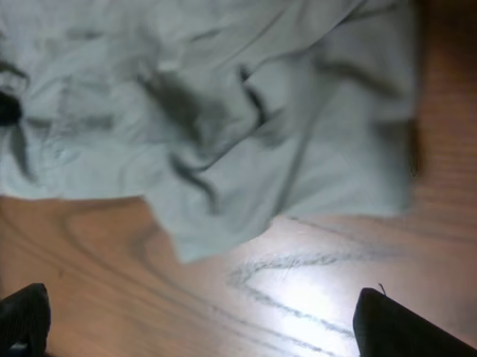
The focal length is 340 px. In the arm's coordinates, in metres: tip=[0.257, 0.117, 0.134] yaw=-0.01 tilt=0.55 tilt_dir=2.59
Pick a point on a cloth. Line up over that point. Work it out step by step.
Cloth: at (222, 107)
Where the gripper would land: (307, 214)
Offset right in the picture ≈ -0.063 m
Offset up in the picture ≈ 0.068 m
Picture right, in the arm's axes = (cos(yaw), sin(yaw)) = (cos(-0.01), sin(-0.01)) = (1.000, -0.010)
Picture up, in the arm's axes = (-sin(yaw), cos(yaw)) = (0.010, 1.000)
Move = offset right × picture right + offset up × picture up = -0.063 × (1.000, -0.010) + 0.068 × (0.010, 1.000) = (-0.062, 0.069) m
Goal = tip + move = (0.257, 0.117) + (-0.062, 0.069) = (0.195, 0.186) m
Length of the move = √((-0.062)² + 0.069²) = 0.093 m
Lined up to begin with (within 0.02 m)? 0.093 ≥ 0.02, so no
